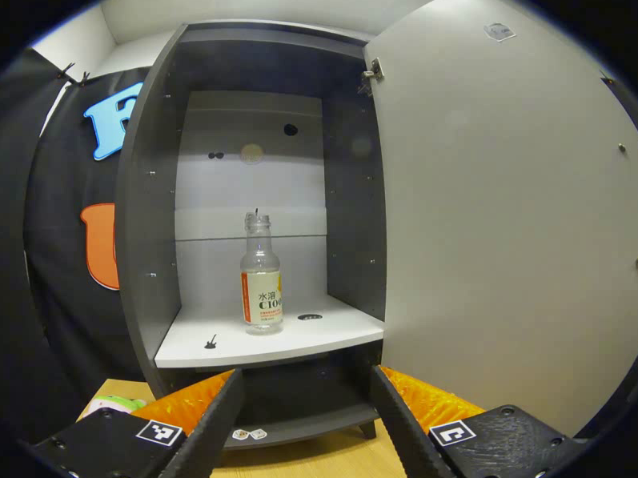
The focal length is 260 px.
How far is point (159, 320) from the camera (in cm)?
32.0
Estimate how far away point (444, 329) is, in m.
0.273
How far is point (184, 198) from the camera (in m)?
0.491
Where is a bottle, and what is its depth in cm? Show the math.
Pixel: (258, 264)
Endpoints: (241, 272), (279, 270)
Size in the image = √((279 − 241)² + (272 − 270)²) = 38 px
Physical size ≈ 5.7 cm
Depth = focal length × physical size / size in the image = 260 × 5.7 / 38 = 39.0 cm
